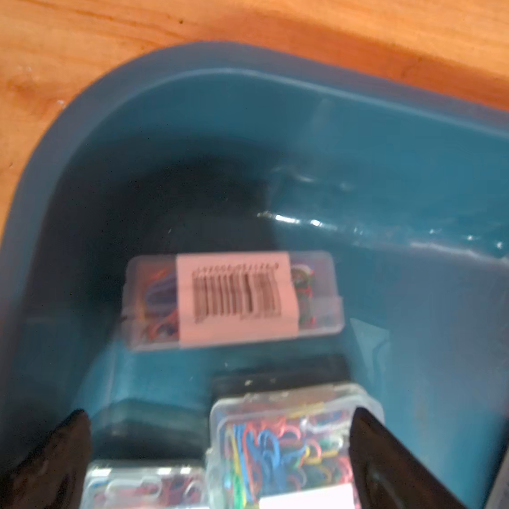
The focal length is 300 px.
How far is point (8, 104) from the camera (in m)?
0.133
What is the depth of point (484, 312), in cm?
15.2
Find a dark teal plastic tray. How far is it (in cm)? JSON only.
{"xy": [475, 214], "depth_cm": 12.7}
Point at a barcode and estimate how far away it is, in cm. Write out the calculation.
Pixel: (239, 293)
Endpoints: (193, 298), (278, 291)
Span in pixels = √((278 − 193)² + (298 − 291)²) = 85 px
Physical span ≈ 2.6 cm
Distance = focal length × physical span ÷ span in pixels = 300 × 2.6 ÷ 85 = 9.2 cm
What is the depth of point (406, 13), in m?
0.165
